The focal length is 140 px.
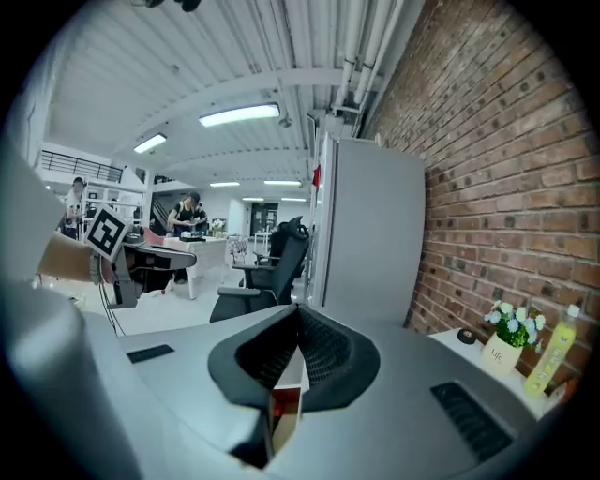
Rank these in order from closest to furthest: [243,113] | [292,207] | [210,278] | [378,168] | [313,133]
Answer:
[378,168] → [243,113] → [313,133] → [210,278] → [292,207]

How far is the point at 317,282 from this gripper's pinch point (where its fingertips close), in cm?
55.0

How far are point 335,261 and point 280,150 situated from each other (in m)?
3.217

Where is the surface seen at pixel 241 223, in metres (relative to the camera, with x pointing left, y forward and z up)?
(1.820, 4.191, 0.427)

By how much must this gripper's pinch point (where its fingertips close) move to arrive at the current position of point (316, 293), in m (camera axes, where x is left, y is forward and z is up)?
(-0.083, 0.523, -0.210)

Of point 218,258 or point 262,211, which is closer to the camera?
point 218,258

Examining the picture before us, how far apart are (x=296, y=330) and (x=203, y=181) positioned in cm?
540.1

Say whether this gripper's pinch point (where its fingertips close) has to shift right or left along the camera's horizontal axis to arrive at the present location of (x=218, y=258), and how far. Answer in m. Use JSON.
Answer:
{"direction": "left", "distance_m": 1.259}

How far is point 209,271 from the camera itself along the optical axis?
2.573 meters

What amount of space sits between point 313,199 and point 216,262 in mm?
1755

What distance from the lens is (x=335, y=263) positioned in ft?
2.022

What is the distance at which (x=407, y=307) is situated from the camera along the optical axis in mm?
611

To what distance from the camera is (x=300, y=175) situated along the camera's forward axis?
4.050 m

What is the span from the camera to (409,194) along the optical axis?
22.70 inches

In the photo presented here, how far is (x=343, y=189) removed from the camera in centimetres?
59.6

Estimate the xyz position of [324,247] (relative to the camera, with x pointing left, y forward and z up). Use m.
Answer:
(-0.109, 0.613, -0.047)

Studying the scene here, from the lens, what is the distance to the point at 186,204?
6.123 feet

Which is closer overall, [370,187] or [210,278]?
[370,187]

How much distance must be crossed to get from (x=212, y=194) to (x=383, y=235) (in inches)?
195.15

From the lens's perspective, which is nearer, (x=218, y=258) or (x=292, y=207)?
(x=218, y=258)

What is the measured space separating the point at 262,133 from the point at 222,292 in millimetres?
2881

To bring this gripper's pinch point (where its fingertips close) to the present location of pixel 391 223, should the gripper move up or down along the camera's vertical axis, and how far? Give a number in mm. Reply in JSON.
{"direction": "up", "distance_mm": 117}

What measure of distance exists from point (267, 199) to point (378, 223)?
388.1 cm

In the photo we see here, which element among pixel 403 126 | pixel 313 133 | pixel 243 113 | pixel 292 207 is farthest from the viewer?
pixel 292 207

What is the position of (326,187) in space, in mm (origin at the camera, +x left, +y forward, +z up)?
(-115, 589, 215)

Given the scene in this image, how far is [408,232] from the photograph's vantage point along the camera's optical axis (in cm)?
58.9

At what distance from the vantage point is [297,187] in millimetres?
4053
